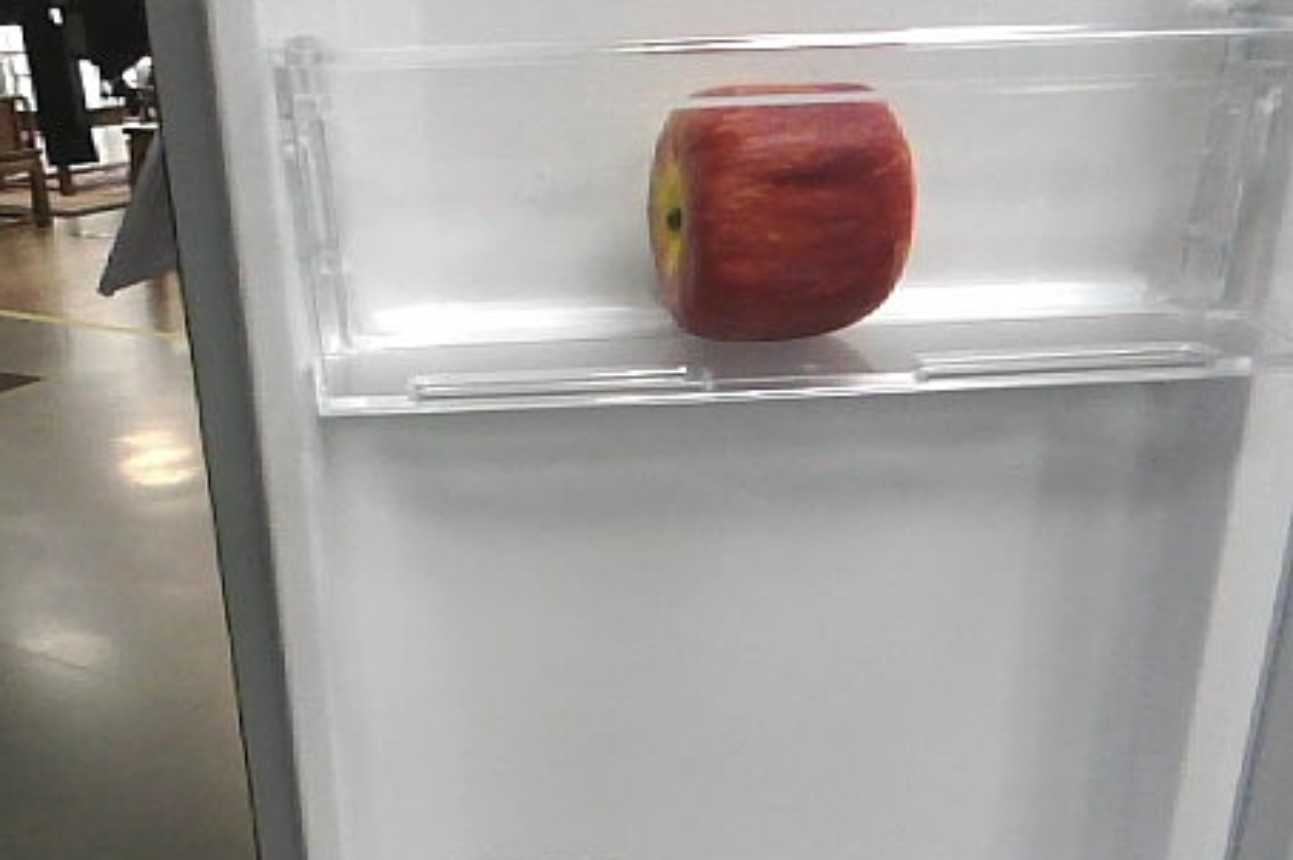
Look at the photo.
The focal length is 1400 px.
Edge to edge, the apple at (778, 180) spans 0.068 m.
